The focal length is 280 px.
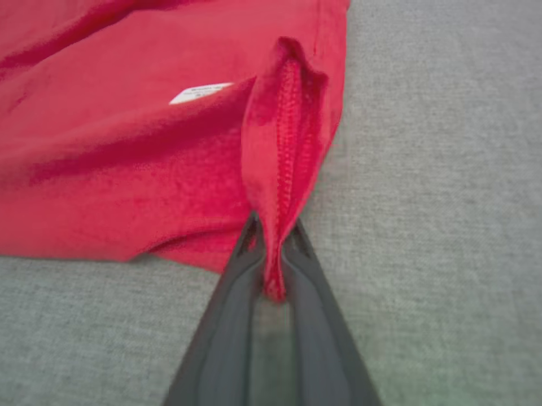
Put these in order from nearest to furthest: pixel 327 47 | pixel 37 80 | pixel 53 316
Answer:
1. pixel 53 316
2. pixel 327 47
3. pixel 37 80

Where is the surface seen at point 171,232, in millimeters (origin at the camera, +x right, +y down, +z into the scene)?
(-36, 11, 100)

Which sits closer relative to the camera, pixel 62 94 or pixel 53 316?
pixel 53 316

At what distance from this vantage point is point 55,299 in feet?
0.326

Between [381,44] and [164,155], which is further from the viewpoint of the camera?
[381,44]

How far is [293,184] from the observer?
0.099 meters

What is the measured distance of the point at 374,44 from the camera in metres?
0.151

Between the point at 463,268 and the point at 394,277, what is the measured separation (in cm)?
2.2

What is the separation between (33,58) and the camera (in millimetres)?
180

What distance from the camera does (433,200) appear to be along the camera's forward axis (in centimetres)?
9.8

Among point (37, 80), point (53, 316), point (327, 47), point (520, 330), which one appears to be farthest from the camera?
point (37, 80)

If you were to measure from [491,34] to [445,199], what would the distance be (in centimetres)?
12.2

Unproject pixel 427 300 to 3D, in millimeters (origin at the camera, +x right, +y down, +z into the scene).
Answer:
(48, 30, 83)

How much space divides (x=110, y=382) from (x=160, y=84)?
0.134 m

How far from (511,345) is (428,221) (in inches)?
1.65

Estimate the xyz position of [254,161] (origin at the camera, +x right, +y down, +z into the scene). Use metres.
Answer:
(-0.006, -0.015, 0.098)

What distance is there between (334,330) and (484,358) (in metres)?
0.050

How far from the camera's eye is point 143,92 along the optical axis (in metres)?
0.144

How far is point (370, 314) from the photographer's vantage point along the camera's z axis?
0.273 ft

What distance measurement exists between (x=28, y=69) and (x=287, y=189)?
0.201 meters

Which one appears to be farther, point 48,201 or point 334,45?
point 334,45

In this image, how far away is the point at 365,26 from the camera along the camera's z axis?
163 millimetres

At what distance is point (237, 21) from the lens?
0.553 feet
